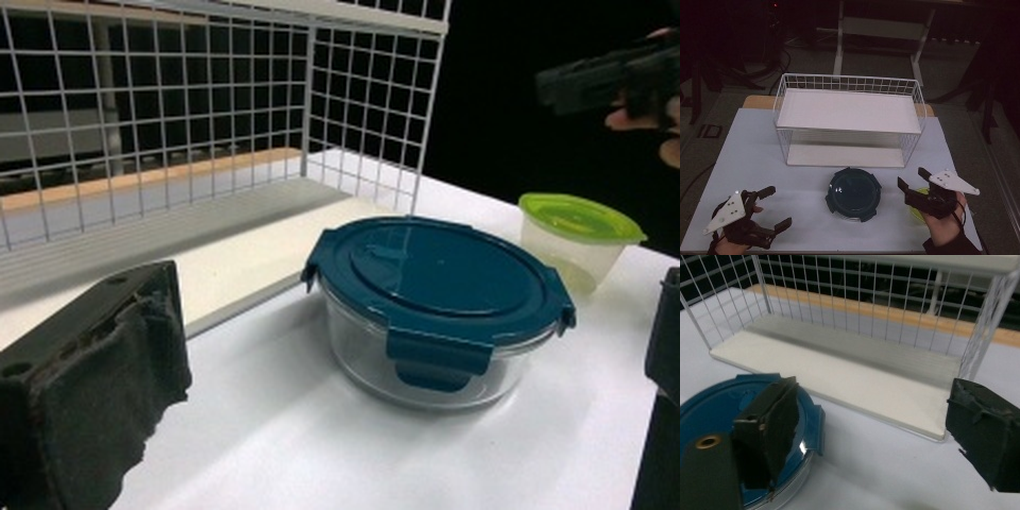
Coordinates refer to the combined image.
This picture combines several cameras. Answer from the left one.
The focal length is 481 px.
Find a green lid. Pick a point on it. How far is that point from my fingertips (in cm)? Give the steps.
Where the fingertips would meet: at (411, 297), depth: about 11.4 cm
Green lid: at (576, 234), depth: about 39.3 cm
Ahead = object depth - fingertip depth = 39.3 - 11.4 = 27.9 cm
Right of the fingertips: about 16.0 cm
Down from the fingertips: about -3.2 cm
Distance = sqrt(ahead^2 + right^2 + down^2) = sqrt(27.9^2 + 16.0^2 + (-3.2)^2) = 32.3 cm
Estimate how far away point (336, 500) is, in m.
0.216
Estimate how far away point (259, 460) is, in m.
0.229
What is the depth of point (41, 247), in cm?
34.6
